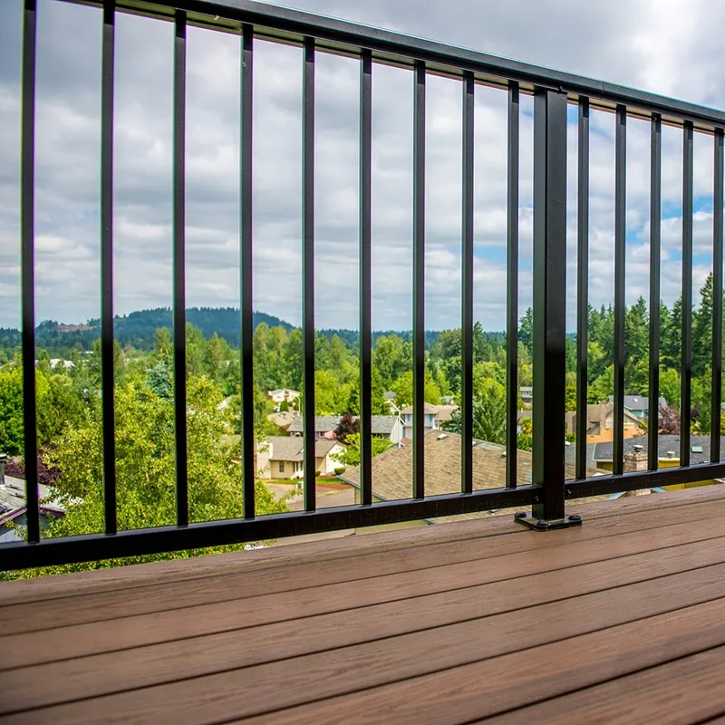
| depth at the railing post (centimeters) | 158 |
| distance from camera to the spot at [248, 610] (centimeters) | 126 |
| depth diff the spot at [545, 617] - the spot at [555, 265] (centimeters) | -33 |
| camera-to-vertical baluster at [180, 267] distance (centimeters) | 136 |
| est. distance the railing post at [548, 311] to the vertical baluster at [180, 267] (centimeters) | 69 |
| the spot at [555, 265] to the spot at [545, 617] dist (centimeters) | 67 |
